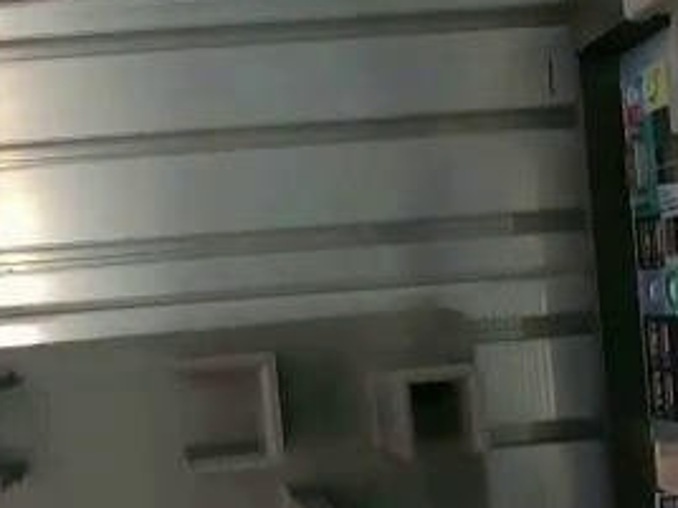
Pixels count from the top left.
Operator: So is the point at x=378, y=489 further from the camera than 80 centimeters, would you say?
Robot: no
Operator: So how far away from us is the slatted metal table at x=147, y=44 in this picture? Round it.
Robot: Maybe 38 centimeters.
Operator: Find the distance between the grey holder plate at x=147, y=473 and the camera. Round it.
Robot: Around 35 centimeters.
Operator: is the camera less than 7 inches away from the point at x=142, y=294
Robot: no
